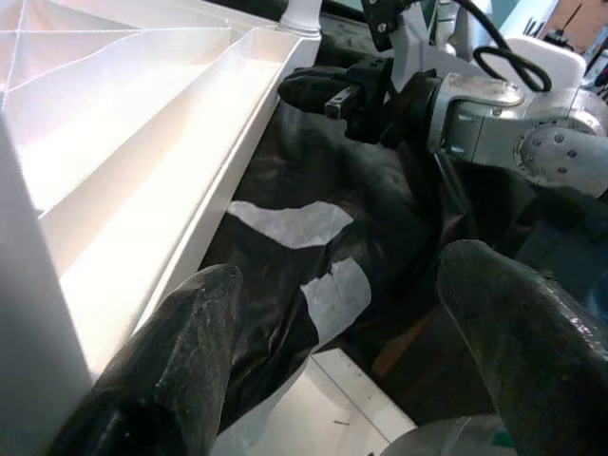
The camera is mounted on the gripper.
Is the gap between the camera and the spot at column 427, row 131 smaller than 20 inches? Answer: Yes.
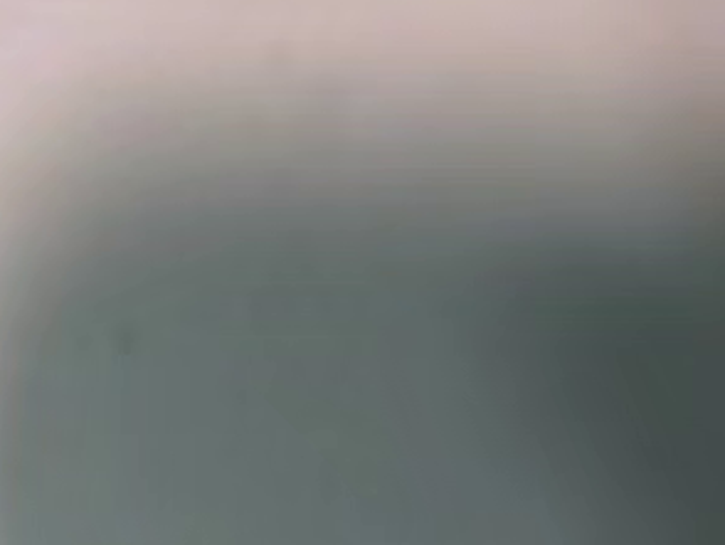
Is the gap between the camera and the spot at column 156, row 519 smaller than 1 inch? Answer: No.
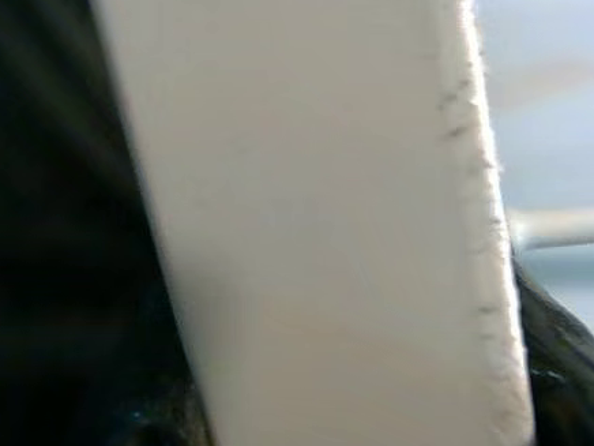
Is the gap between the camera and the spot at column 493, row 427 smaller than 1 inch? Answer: No.
